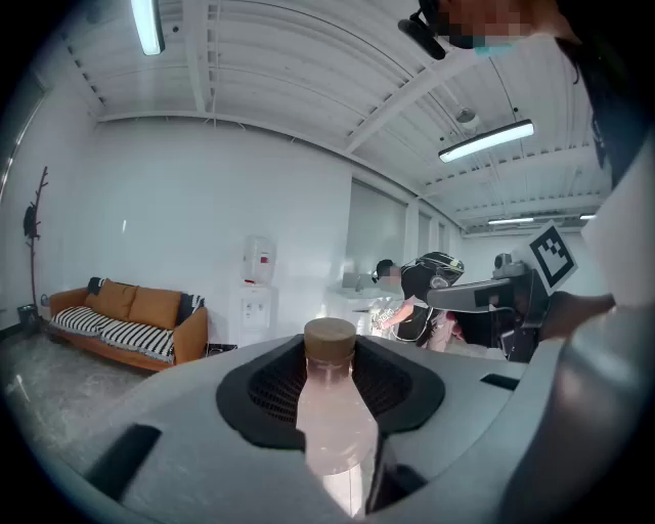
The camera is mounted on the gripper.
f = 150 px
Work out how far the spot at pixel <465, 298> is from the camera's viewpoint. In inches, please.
5 in

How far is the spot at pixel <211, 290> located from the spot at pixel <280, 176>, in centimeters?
153 cm

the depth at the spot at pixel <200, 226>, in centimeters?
133 cm

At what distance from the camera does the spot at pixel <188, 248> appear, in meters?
1.28 m

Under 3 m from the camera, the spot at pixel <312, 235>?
yes

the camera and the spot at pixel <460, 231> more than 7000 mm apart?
no

